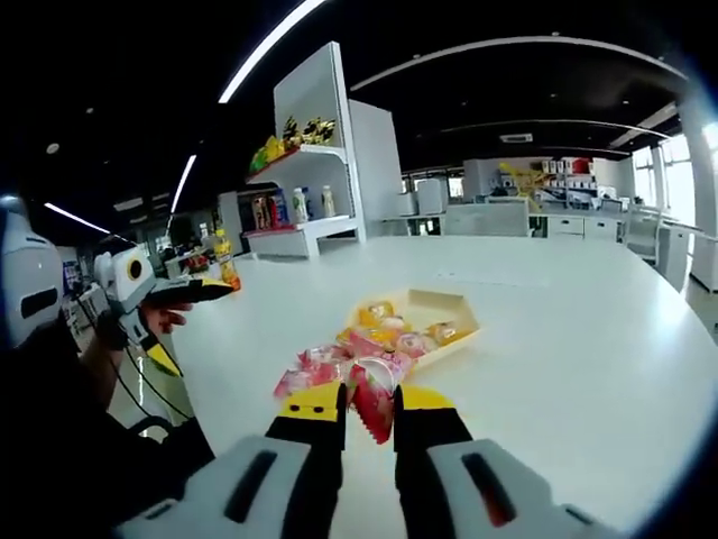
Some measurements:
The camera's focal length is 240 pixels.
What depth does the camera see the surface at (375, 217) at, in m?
2.98 m
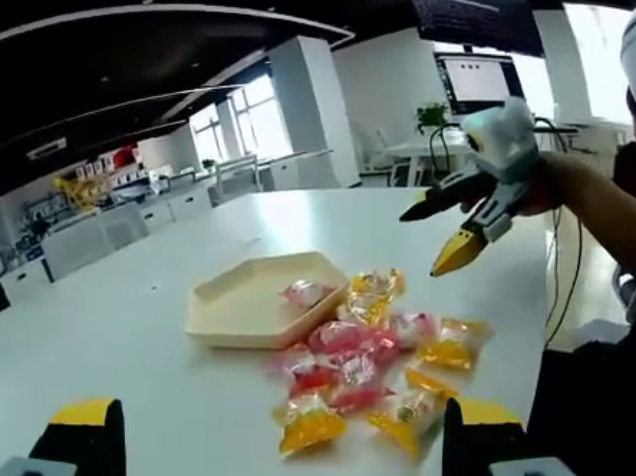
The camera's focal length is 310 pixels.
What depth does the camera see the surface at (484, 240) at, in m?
0.26 m
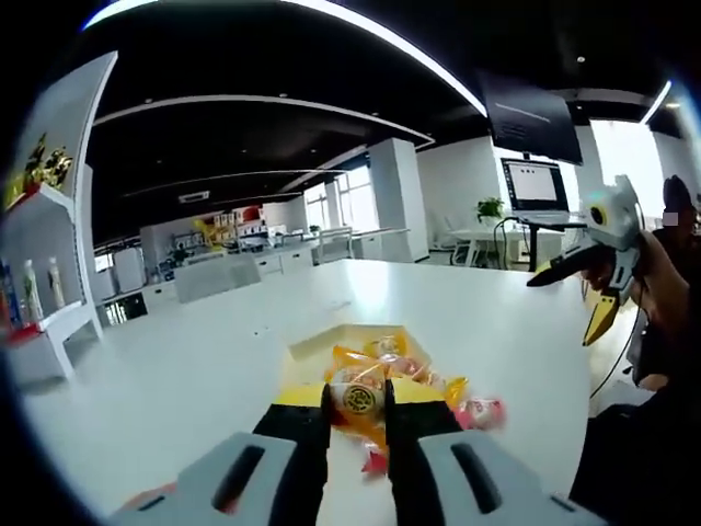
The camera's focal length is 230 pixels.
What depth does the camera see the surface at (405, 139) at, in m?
4.20 m
